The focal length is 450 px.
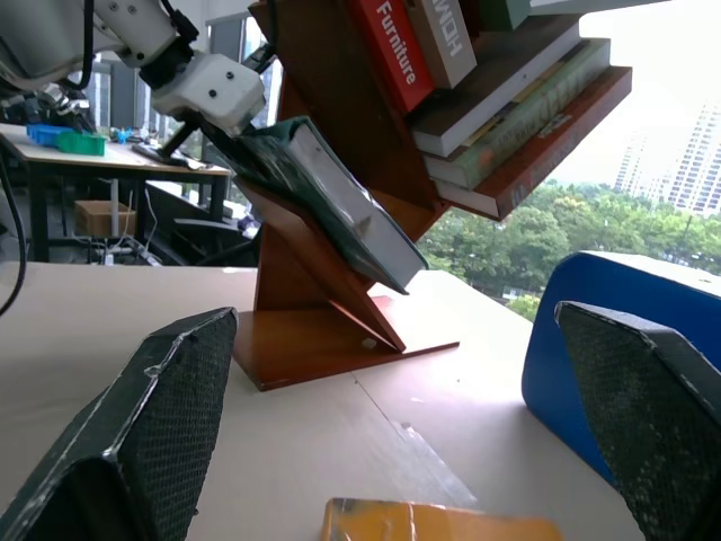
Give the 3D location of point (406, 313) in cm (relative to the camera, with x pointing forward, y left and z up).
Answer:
(60.8, -7.1, -6.0)

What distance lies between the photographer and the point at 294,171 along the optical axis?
1.111 ft

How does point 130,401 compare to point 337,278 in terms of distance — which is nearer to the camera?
point 130,401

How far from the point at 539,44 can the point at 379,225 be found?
249mm

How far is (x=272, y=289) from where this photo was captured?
55.7cm

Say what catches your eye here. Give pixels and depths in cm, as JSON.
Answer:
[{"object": "book", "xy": [328, 192], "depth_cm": 33.4}, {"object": "bookshelf", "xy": [328, 331], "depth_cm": 52.7}]

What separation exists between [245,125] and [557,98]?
0.993 feet

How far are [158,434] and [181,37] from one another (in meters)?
0.378

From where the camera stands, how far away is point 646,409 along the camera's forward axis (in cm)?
7.0

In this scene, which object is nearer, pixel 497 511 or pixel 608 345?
pixel 608 345

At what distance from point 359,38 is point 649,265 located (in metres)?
0.307

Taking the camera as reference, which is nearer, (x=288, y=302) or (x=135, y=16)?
(x=135, y=16)

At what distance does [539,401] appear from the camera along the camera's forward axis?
42.5 centimetres

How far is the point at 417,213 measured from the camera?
0.483m

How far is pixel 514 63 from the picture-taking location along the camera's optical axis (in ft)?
1.373

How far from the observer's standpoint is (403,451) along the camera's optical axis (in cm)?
35.8

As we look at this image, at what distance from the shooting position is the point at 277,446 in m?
0.342

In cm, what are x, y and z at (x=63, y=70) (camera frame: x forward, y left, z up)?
(33.2, 21.8, 15.0)
